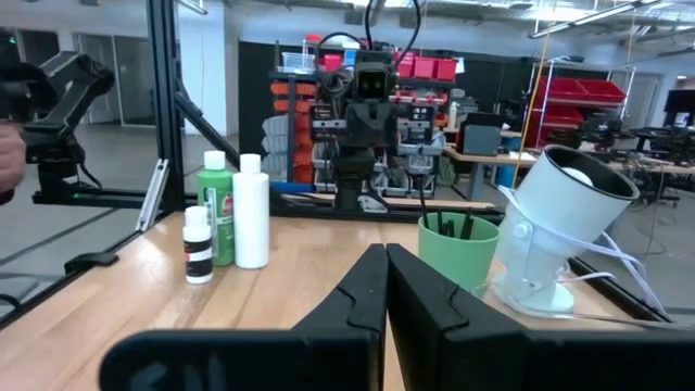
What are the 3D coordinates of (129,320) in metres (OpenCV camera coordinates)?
(-0.241, 0.135, 0.385)

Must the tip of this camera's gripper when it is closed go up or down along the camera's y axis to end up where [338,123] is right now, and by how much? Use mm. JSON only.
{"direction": "up", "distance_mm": 129}

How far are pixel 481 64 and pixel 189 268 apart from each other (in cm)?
470.0

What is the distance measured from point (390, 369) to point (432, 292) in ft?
1.00

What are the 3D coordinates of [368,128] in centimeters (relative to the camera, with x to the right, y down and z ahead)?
(2.7, -9.3, 47.9)

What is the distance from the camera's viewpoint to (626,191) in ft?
1.30

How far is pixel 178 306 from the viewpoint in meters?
0.41

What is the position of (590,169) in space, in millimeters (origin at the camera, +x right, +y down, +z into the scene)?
(291, -33, 424)

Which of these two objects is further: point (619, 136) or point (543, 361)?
point (619, 136)

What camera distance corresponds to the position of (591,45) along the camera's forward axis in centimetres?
437.5

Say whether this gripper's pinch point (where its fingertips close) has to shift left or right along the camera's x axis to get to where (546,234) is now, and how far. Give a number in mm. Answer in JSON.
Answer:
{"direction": "right", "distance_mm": 220}

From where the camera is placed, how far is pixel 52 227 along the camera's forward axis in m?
2.58

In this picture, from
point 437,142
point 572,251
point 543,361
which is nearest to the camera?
point 543,361

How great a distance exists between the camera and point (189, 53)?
14.475 ft

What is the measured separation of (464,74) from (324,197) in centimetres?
421.5

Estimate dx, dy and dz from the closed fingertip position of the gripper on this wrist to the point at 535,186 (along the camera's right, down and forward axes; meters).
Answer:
(0.210, -0.032, 0.307)

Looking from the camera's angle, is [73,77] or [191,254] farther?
[73,77]

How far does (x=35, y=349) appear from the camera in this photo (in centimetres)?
33.6

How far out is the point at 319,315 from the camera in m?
0.06

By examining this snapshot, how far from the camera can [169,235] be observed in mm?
611

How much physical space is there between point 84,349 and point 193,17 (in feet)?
16.31

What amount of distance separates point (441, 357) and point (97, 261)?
0.57m

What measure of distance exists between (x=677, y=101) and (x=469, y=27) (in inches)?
96.59

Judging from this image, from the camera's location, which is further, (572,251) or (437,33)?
(437,33)

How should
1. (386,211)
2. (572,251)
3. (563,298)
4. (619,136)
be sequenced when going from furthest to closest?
1. (619,136)
2. (386,211)
3. (563,298)
4. (572,251)

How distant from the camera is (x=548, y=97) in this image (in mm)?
3759

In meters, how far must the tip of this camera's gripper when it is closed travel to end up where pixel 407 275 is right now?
0.03
